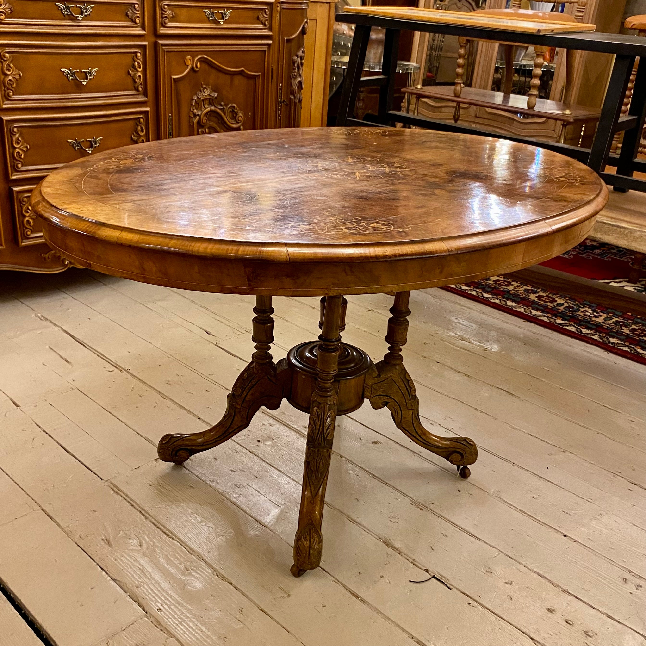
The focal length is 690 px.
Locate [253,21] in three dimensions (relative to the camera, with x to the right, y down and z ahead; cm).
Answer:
(-28, -124, 285)

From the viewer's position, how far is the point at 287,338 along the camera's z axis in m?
2.42

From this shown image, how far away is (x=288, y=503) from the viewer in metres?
1.60

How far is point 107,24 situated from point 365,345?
1.43m

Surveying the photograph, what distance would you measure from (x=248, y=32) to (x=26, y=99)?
3.23ft

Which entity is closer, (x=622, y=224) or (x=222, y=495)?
(x=222, y=495)

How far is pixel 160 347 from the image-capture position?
2299mm

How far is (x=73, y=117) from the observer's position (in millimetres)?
2420

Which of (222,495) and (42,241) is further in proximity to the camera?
(42,241)

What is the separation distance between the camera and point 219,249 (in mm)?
955

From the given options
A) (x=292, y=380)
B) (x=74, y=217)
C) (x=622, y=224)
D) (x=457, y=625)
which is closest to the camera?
(x=74, y=217)

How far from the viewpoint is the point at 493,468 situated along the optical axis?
1786 millimetres

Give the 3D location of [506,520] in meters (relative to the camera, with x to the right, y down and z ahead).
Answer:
(0.42, 0.45, 1.59)

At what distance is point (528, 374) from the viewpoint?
2.28 m

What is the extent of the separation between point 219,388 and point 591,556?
1.10 metres

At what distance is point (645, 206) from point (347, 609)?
1846 mm

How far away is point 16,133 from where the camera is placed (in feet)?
7.55

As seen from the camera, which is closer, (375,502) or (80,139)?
(375,502)

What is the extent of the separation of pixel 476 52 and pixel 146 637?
506cm

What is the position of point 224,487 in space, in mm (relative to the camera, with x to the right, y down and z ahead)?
(-235, 392, 1650)

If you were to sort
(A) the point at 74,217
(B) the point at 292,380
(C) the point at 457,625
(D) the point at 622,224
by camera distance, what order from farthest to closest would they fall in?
(D) the point at 622,224 → (B) the point at 292,380 → (C) the point at 457,625 → (A) the point at 74,217

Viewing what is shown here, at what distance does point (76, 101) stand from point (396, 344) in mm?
1530

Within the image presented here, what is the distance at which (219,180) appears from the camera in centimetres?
130
